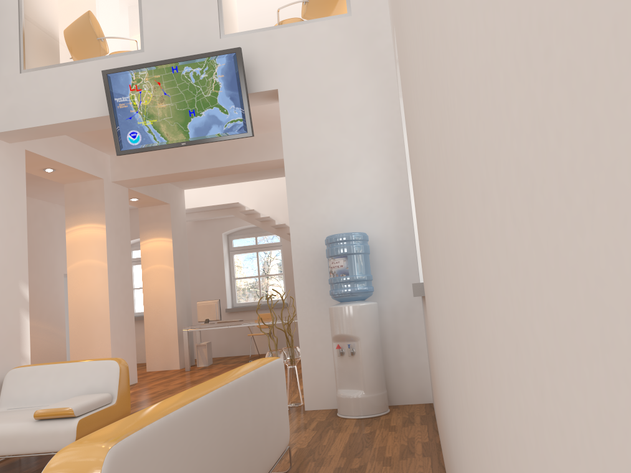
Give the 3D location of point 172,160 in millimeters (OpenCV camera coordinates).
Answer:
(-2085, -1111, 8043)

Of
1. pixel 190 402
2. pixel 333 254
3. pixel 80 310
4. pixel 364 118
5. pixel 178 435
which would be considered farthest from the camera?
pixel 80 310

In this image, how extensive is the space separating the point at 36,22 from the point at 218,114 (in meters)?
2.41

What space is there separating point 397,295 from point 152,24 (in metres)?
3.63

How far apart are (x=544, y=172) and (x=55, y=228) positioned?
1199 cm

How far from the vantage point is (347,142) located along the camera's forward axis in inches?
201

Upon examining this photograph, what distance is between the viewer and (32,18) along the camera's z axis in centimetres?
585

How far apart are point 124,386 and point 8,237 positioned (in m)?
2.83

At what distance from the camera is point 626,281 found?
0.18 meters

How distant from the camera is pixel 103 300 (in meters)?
7.79

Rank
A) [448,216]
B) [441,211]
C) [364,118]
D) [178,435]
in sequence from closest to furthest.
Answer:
[448,216] < [441,211] < [178,435] < [364,118]

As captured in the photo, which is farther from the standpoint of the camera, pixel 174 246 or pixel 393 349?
pixel 174 246

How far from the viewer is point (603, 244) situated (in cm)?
20

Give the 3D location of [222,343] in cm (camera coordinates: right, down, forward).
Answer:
(-198, 226, 1170)

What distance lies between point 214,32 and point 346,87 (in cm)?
146

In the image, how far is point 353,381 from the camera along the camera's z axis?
446 cm

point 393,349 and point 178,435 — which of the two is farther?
point 393,349

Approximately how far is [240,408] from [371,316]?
240 cm

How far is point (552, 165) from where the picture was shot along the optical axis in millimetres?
254

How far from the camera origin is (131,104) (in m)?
5.32

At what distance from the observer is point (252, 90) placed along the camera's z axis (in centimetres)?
531

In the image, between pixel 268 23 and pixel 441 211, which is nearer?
pixel 441 211

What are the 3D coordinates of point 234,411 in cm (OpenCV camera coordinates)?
(-31, 68, 215)
